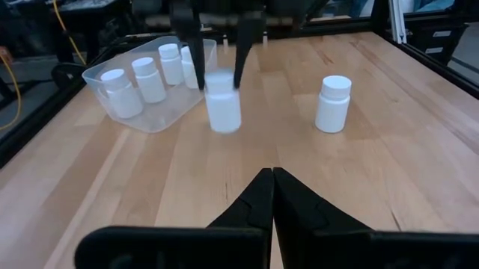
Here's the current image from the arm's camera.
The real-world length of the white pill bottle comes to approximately 0.079 metres.
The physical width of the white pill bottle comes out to 0.041 metres.
